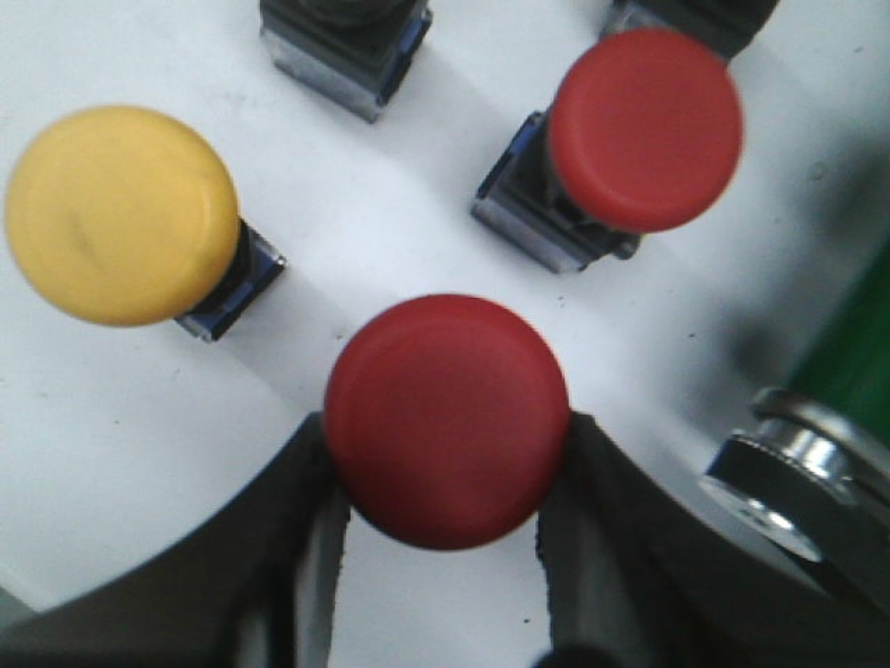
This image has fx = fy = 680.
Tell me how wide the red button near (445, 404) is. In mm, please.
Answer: Approximately 40 millimetres
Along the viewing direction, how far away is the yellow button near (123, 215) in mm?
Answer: Approximately 117 millimetres
